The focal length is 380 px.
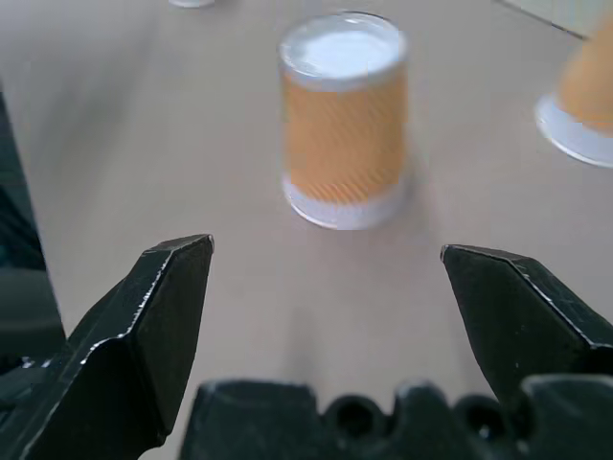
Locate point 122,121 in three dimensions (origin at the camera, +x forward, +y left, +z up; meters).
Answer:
(0.288, 0.137, 0.083)

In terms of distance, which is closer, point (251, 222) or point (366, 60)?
point (366, 60)

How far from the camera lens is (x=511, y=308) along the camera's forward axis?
0.074 meters

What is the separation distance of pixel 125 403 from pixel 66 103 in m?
0.326

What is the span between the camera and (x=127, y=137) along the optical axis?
0.276m

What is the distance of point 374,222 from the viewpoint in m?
0.212

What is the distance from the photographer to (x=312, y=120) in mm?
169

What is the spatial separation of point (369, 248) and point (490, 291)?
121mm

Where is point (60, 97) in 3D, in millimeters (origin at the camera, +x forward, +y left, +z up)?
(315, 203, 111)

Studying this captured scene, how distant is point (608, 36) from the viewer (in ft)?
0.605

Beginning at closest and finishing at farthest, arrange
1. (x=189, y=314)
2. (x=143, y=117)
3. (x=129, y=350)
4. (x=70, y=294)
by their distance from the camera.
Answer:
(x=129, y=350) → (x=189, y=314) → (x=70, y=294) → (x=143, y=117)

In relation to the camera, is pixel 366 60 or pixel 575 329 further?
pixel 366 60

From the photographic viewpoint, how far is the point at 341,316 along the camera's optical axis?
181 mm

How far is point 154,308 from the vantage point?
0.064m

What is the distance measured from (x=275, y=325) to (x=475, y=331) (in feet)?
0.360

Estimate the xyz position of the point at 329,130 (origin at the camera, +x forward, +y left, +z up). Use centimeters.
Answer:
(17.0, -1.3, 4.4)

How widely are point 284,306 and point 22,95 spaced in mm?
311

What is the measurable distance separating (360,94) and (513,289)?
0.111m

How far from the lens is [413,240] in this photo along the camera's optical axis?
0.666 ft

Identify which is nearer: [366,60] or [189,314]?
[189,314]

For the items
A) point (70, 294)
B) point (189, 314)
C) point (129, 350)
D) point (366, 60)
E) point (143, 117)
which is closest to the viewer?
point (129, 350)

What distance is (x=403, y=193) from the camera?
0.220m
